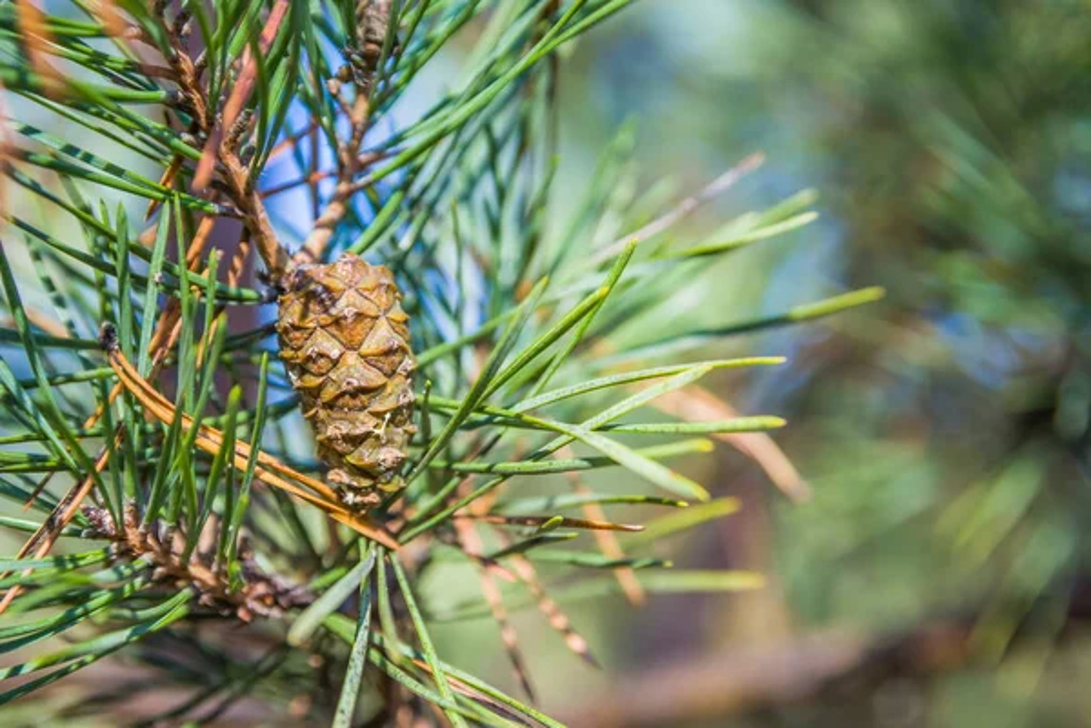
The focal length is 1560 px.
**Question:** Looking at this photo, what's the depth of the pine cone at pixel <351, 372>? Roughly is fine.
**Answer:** 27 cm from the camera.

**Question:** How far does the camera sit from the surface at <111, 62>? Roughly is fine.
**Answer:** 25 cm, roughly.

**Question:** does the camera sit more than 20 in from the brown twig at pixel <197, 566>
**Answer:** No

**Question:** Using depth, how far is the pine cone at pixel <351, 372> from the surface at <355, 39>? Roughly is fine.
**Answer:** Around 6 cm.

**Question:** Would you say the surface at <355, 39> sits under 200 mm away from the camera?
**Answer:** No

